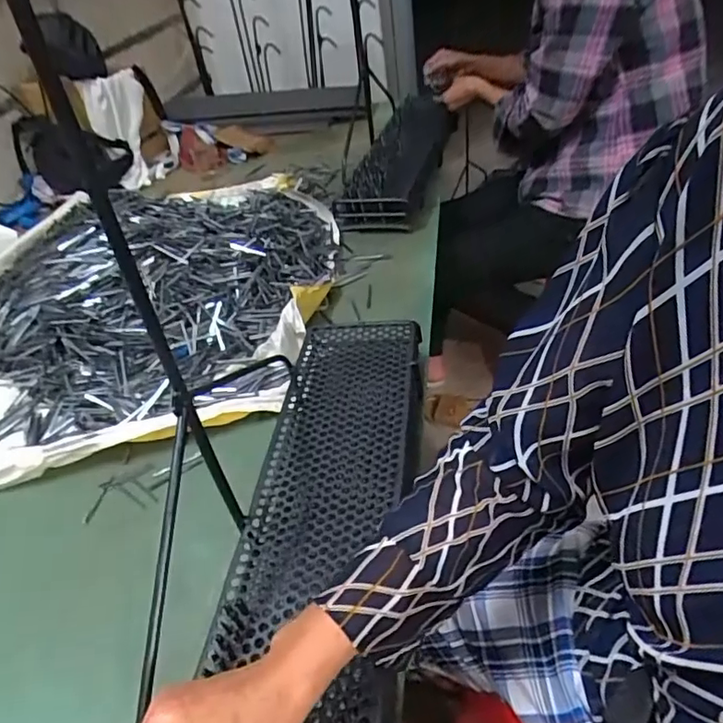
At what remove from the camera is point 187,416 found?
1.384 ft

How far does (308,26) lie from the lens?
1.896m

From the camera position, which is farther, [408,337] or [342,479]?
[408,337]

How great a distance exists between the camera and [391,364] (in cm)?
66.7

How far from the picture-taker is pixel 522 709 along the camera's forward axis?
0.481 meters

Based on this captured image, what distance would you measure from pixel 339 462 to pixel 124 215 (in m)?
0.705

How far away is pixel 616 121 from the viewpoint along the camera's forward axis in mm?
1028

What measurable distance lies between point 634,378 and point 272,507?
0.356 m

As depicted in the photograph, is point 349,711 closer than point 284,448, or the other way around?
point 349,711

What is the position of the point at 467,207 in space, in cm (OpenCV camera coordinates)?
(22.9, -33.3, 121.1)

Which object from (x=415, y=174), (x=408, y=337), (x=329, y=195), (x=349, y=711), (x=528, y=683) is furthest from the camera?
(x=329, y=195)

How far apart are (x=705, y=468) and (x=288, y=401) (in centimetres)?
45.4

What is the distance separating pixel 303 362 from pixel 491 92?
106.3cm

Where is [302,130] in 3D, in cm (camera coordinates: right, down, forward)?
(-18.0, -70.0, 169.5)

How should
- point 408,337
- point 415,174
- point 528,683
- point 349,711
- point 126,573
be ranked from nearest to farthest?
point 349,711 < point 528,683 < point 126,573 < point 408,337 < point 415,174

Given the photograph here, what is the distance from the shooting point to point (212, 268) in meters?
0.925

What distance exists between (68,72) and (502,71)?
3.432 feet

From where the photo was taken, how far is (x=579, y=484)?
1.291 ft

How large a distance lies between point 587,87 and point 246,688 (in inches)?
42.98

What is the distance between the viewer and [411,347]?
683mm

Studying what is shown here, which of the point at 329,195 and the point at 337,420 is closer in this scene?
the point at 337,420

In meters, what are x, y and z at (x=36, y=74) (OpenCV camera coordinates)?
(-0.774, -0.684, 1.331)

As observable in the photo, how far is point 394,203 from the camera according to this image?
106.9 centimetres
